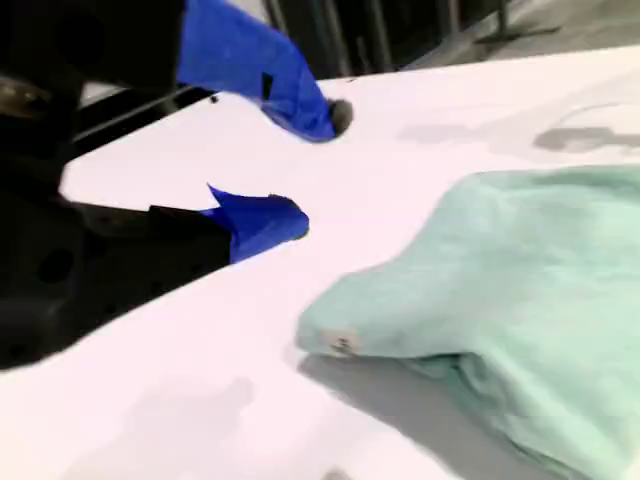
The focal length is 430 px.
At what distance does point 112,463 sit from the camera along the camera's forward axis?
0.610ft

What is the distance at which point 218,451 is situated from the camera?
0.174 meters

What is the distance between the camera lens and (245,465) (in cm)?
16.4

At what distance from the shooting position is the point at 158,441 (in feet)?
0.618

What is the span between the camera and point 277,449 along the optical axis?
16.5 cm

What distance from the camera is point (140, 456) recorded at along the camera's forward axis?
0.605ft

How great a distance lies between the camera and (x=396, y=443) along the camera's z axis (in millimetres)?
152

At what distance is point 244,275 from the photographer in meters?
0.286
